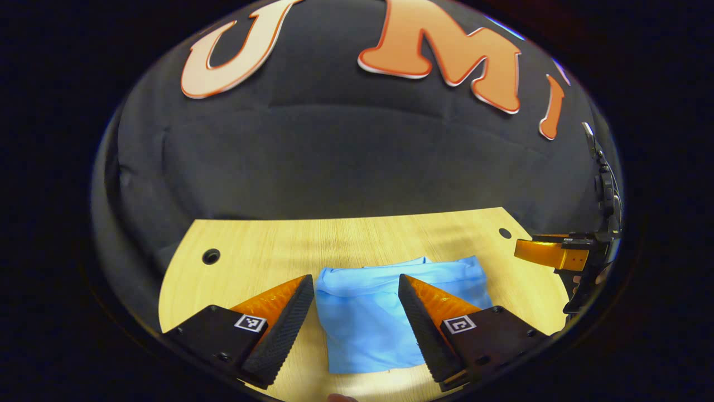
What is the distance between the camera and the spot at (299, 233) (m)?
Approx. 0.418m
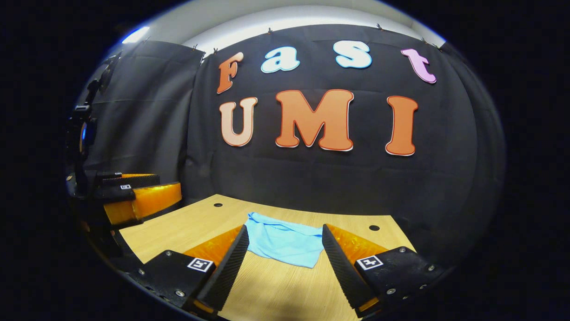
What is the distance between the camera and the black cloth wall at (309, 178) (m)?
Approx. 0.687m
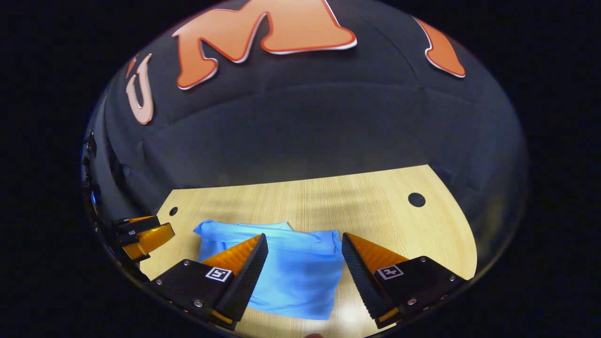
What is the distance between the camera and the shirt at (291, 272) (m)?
Approx. 0.243m
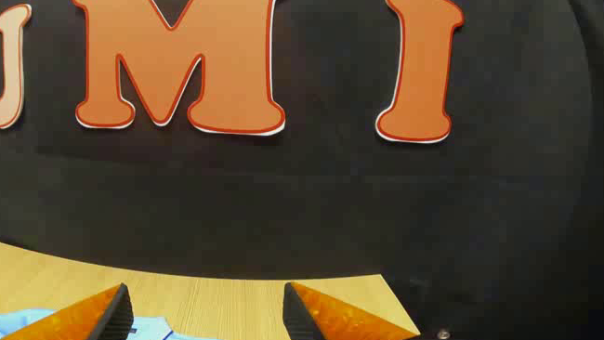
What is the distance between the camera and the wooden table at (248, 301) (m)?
Approx. 0.529m
